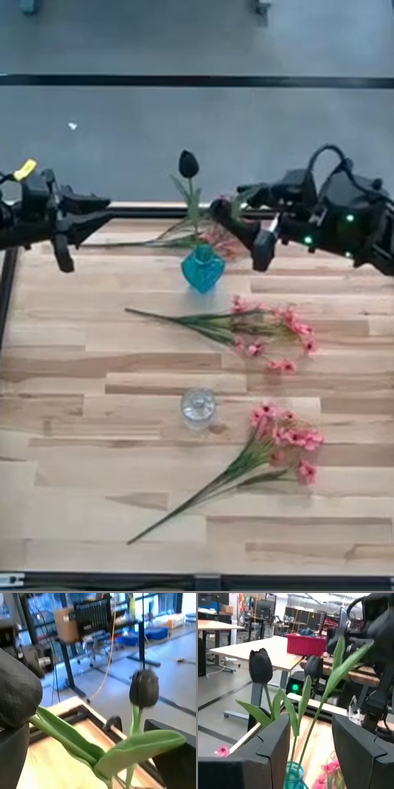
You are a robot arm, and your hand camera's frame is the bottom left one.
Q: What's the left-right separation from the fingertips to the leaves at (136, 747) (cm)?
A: Just about 1.9 cm right.
